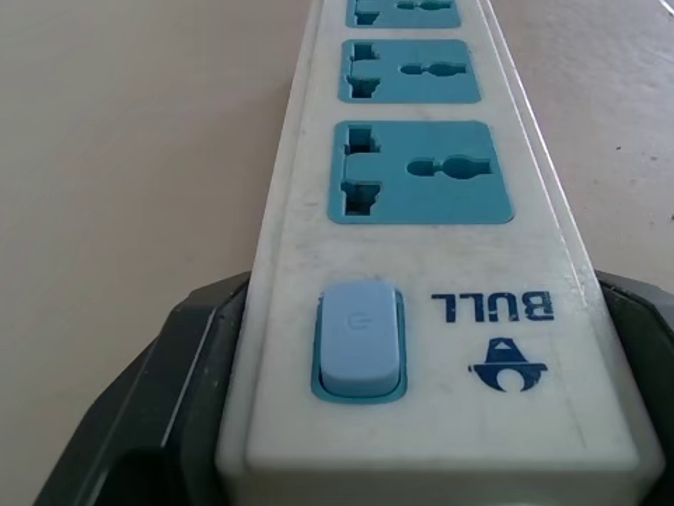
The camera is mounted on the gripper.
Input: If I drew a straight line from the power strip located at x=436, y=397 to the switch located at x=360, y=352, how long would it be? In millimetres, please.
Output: 11 mm
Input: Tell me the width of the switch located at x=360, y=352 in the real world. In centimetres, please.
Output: 1.1 cm
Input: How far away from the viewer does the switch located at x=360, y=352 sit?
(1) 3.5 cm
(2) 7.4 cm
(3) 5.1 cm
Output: (2)
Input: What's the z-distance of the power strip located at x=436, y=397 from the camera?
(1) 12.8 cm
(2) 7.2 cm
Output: (2)
